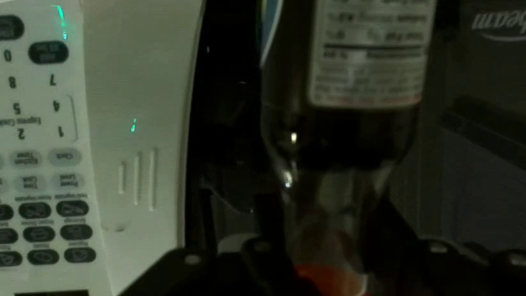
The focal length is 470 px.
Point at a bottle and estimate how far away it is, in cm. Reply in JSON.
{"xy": [351, 6], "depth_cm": 11.7}
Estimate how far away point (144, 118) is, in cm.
19.7
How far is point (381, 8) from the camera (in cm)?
11.7
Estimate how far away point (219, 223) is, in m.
0.236
